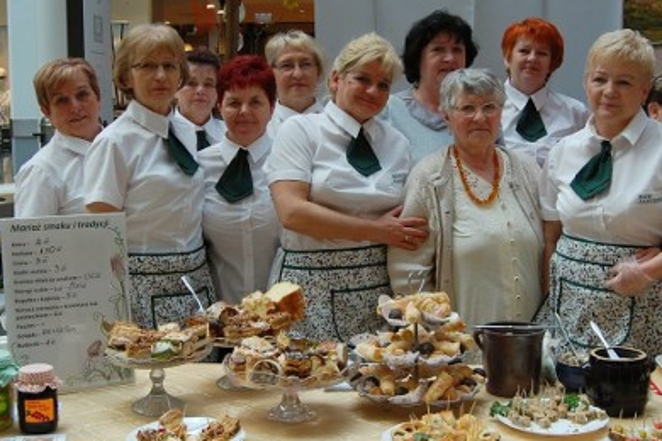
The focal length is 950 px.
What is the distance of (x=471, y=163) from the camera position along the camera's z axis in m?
2.73

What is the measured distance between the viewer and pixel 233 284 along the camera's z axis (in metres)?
3.06

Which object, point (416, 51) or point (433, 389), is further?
point (416, 51)

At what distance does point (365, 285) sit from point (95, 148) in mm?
882

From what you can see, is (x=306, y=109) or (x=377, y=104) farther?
(x=306, y=109)

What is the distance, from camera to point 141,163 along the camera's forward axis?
110 inches

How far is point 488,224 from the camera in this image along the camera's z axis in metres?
2.66

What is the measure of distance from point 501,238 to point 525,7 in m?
4.38

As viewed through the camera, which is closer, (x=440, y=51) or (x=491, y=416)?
(x=491, y=416)

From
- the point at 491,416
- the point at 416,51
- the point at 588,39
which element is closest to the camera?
the point at 491,416

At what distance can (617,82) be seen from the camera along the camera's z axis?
2.52 m

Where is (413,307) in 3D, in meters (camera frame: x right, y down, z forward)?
(0.18, 0.19, 2.07)

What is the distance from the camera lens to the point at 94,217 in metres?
2.26

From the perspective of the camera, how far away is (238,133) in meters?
3.06

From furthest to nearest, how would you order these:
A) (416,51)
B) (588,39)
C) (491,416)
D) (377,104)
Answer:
1. (588,39)
2. (416,51)
3. (377,104)
4. (491,416)

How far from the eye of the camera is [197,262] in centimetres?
288

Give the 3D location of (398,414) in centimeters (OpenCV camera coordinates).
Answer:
(15, 43, 211)

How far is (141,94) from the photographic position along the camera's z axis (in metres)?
2.84

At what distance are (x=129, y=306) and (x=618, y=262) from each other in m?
1.28

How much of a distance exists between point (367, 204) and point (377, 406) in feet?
2.62

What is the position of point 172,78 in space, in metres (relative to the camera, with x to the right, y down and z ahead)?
(-0.47, -0.42, 2.85)

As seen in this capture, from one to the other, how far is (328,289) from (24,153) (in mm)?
5725

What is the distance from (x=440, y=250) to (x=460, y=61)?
880 millimetres
